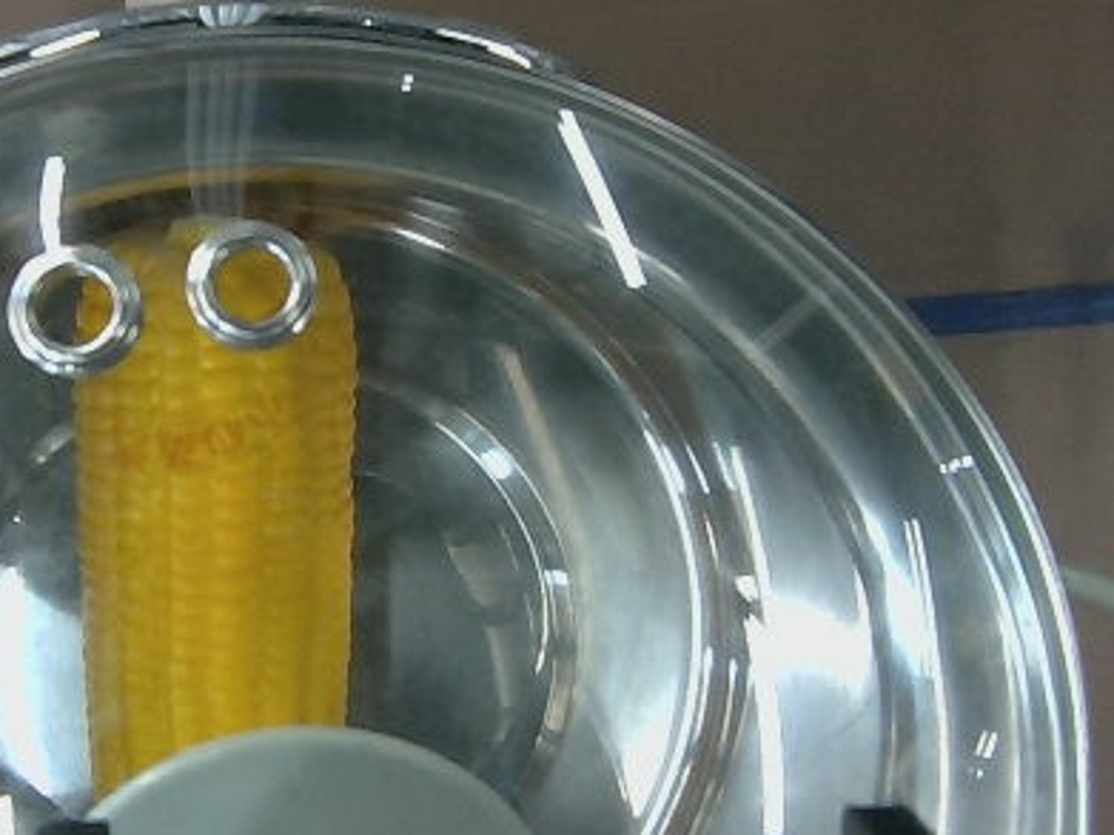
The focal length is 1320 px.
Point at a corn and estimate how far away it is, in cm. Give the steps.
Pixel: (212, 448)
Endpoints: (81, 507), (351, 507)
Size in pixels = 351 - 81 = 270 px
True size ≈ 4.9 cm
Depth = focal length * true size / size in pixels = 1320 * 4.9 / 270 = 24.0 cm
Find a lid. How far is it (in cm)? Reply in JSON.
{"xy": [212, 371], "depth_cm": 22.2}
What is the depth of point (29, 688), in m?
0.278
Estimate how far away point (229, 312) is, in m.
0.221
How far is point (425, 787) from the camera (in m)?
0.159
